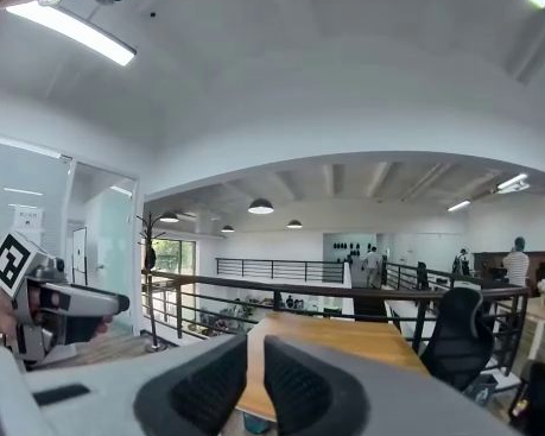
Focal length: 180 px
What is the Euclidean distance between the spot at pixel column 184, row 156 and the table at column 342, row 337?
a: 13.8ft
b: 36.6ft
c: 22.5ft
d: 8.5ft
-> d: 8.5ft
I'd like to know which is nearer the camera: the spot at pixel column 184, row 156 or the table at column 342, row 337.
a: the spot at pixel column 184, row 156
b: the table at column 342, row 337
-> b: the table at column 342, row 337
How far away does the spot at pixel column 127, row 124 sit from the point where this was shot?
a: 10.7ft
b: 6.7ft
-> b: 6.7ft
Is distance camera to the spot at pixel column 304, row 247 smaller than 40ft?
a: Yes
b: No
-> a: Yes
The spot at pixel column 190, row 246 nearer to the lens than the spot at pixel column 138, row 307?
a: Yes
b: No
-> b: No
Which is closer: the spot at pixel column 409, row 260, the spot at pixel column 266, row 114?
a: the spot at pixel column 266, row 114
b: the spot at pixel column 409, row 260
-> a: the spot at pixel column 266, row 114
